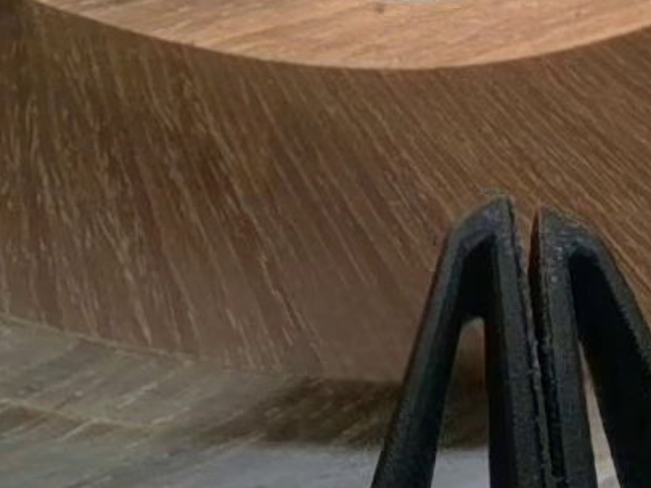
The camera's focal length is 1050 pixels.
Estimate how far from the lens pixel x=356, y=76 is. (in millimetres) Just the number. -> 201
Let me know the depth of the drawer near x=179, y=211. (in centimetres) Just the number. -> 13.5
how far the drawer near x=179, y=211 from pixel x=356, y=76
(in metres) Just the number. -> 0.075
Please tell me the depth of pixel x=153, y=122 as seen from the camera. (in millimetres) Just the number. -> 158
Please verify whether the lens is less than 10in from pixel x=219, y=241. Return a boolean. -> True
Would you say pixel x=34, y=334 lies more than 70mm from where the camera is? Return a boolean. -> True
